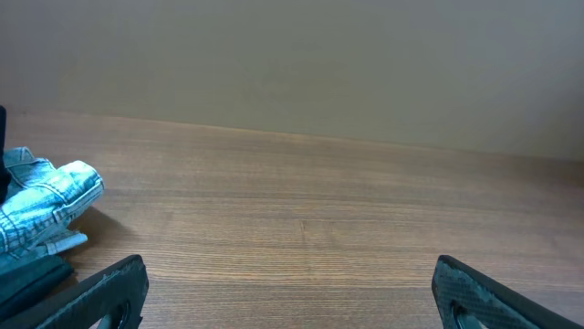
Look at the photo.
- In which direction and by how much should the end effector translate sideways to align with the denim garment at pixel (51, 195) (cm)?
- left by 21.2 cm
- How far must I push the gripper forward so the fingertips line up with the denim garment at pixel (51, 195) (cm)?
- 14.9 cm
